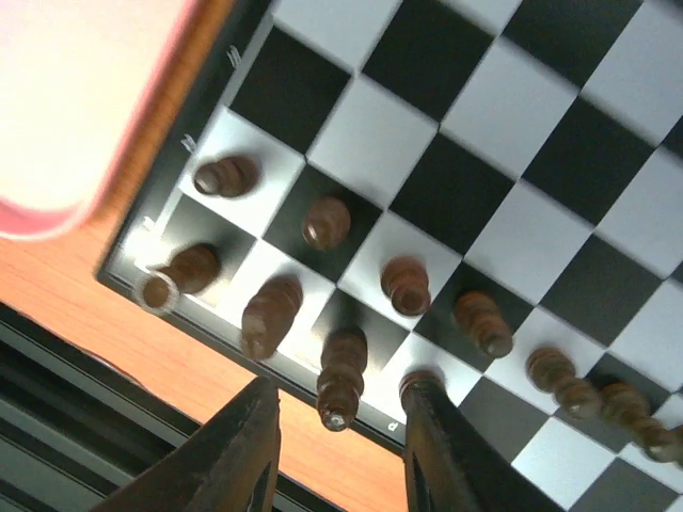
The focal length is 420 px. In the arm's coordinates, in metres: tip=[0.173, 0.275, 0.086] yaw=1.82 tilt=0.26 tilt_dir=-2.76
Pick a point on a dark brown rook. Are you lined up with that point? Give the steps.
Dark brown rook: pixel (271, 309)
Where the gripper would land: (353, 319)
Offset right in the picture ≈ -0.023 m
Offset up in the picture ≈ 0.013 m
Picture right, in the arm's axes = (cos(yaw), sin(yaw)) = (cos(1.82), sin(1.82)) = (-0.247, 0.969)
Picture up, in the arm's axes = (-sin(yaw), cos(yaw)) = (-0.969, -0.247)
Move = offset right * picture right + offset up * picture up = -0.023 * (-0.247, 0.969) + 0.013 * (-0.969, -0.247) = (-0.007, -0.025) m
New position = tip + move = (0.173, 0.275) + (-0.007, -0.025) = (0.166, 0.250) m
Length of the move = sqrt((-0.007)^2 + (-0.025)^2) = 0.026 m
Lined up (within 0.02 m)? 0.026 >= 0.02, so no
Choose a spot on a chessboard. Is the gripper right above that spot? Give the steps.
Chessboard: pixel (496, 141)
Where the gripper would land: (353, 319)
Offset right in the picture ≈ 0.047 m
Offset up in the picture ≈ 0.062 m
Picture right, in the arm's axes = (cos(yaw), sin(yaw)) = (cos(1.82), sin(1.82)) = (-0.247, 0.969)
Picture up, in the arm's axes = (-sin(yaw), cos(yaw)) = (-0.969, -0.247)
Move = offset right * picture right + offset up * picture up = 0.047 * (-0.247, 0.969) + 0.062 * (-0.969, -0.247) = (-0.072, 0.030) m
New position = tip + move = (0.173, 0.275) + (-0.072, 0.030) = (0.101, 0.305) m
Length of the move = sqrt((-0.072)^2 + 0.030^2) = 0.078 m
Lined up (within 0.02 m)? 0.078 >= 0.02, so no
